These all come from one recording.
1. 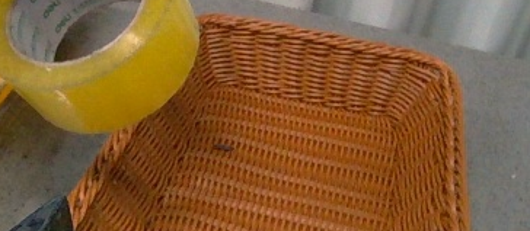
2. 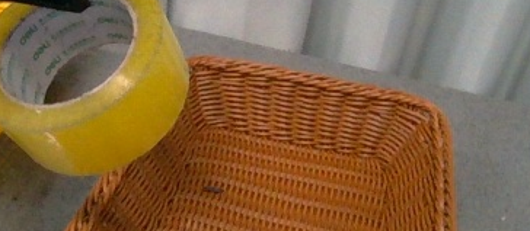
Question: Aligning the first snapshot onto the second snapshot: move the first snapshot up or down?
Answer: down

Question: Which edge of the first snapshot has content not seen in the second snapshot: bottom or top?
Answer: bottom

